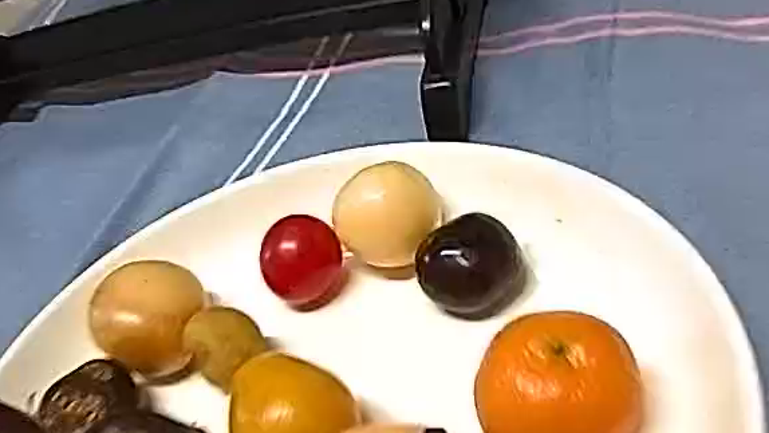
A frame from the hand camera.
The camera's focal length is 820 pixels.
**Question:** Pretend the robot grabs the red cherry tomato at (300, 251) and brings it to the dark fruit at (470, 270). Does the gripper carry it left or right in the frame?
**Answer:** right

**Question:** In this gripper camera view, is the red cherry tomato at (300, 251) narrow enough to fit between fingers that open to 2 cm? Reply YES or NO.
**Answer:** NO

